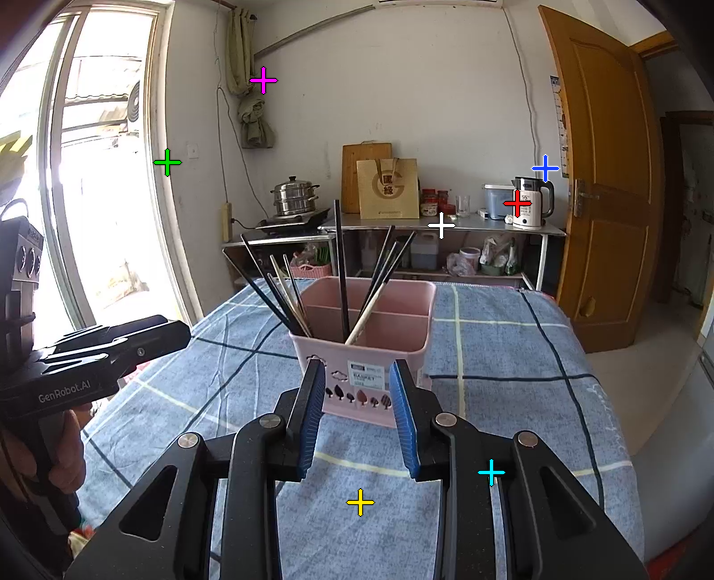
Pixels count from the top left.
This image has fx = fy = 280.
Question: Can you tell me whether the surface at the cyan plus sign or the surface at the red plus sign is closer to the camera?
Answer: The surface at the cyan plus sign.

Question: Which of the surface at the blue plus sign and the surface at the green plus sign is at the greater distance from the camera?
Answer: The surface at the blue plus sign.

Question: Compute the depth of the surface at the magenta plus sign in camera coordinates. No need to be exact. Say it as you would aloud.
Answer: One hundred forty centimetres.

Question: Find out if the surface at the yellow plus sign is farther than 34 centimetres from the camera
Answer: No.

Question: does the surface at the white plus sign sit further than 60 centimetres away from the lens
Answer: Yes.

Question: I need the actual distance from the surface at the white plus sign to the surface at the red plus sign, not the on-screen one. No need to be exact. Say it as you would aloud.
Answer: Thirty-eight centimetres.

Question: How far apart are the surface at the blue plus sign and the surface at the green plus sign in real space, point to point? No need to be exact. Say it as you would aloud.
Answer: Two hundred twelve centimetres.

